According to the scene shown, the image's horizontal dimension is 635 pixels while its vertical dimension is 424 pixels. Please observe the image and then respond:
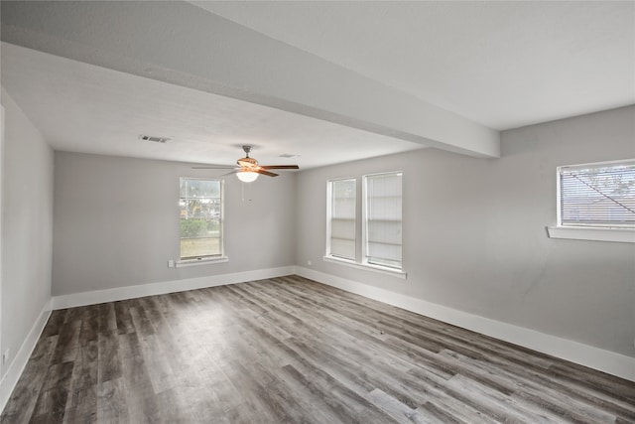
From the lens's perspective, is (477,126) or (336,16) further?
(477,126)

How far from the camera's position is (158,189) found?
5.72 meters

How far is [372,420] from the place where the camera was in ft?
7.45

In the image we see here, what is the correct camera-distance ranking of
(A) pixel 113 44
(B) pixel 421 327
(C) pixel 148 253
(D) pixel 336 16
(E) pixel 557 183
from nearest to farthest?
(A) pixel 113 44
(D) pixel 336 16
(E) pixel 557 183
(B) pixel 421 327
(C) pixel 148 253

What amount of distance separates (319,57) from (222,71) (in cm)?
71

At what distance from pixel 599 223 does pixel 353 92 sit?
2.89m

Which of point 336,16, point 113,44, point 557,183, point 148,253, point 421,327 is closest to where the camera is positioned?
point 113,44

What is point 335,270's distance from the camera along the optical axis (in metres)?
6.28

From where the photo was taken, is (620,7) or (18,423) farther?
(18,423)

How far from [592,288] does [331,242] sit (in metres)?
4.27

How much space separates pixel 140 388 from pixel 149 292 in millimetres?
3325

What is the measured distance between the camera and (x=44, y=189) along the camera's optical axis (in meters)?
4.07

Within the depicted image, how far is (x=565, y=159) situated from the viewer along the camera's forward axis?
3219 mm

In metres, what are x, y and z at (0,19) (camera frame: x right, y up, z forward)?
(-1.13, 0.69, 1.07)

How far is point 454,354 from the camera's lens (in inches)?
131

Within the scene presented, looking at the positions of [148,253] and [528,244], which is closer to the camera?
[528,244]

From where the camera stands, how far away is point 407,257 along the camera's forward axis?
4871 millimetres

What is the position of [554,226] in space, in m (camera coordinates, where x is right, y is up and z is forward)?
(2.57, -0.16, 3.28)

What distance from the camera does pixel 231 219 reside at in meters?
6.55

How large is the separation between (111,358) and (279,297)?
2.73m

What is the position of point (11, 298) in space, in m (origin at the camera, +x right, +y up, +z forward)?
(-2.76, -0.78, 2.72)

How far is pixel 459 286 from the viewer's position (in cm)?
418

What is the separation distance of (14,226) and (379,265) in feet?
15.8
